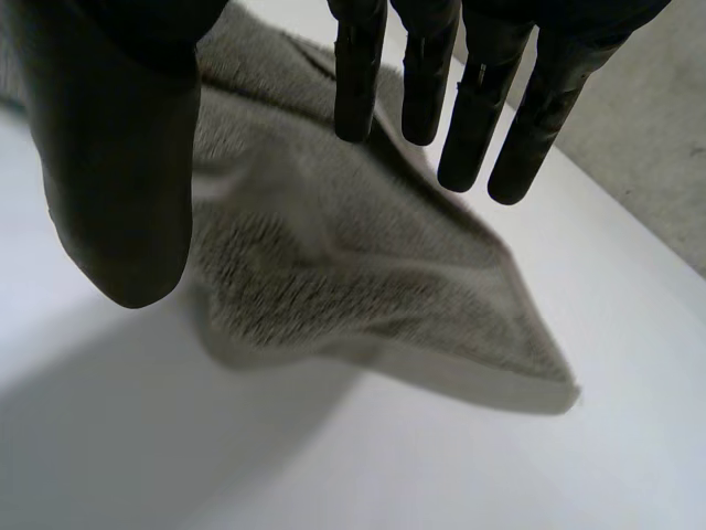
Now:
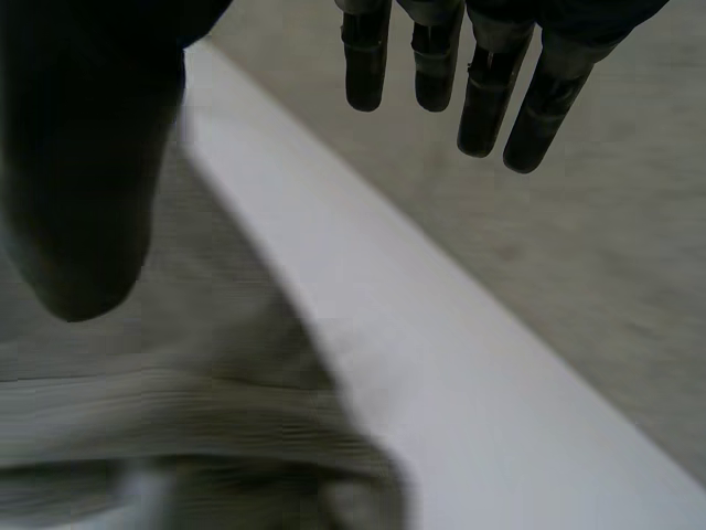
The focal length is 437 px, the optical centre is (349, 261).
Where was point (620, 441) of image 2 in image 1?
[664, 263]
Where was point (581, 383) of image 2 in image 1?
[626, 213]
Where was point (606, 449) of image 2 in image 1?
[652, 267]
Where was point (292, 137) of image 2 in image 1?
out of view
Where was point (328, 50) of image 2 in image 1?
out of view
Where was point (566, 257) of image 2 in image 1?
[625, 74]
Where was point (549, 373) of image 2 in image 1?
[596, 200]
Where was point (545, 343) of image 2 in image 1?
[590, 175]
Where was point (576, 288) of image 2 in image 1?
[632, 110]
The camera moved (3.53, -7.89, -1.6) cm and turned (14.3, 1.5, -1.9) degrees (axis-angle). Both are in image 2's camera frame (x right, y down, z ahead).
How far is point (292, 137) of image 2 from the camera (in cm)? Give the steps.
In image 1: out of view, so can't triangulate
Depth by eye: about 75.0 cm
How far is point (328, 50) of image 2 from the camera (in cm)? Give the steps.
In image 1: out of view, so can't triangulate
Depth by eye: about 76.8 cm
